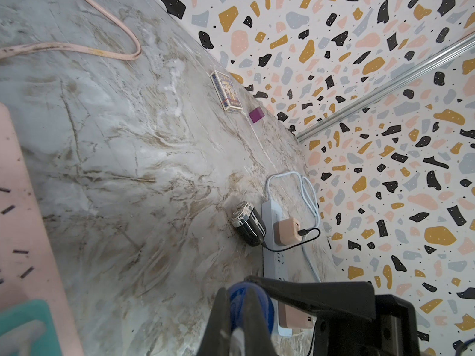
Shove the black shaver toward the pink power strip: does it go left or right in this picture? Left.
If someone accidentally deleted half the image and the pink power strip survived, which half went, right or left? Right.
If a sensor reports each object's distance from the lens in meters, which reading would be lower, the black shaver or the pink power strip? The pink power strip.
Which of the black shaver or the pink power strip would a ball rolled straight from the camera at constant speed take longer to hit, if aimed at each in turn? The black shaver.
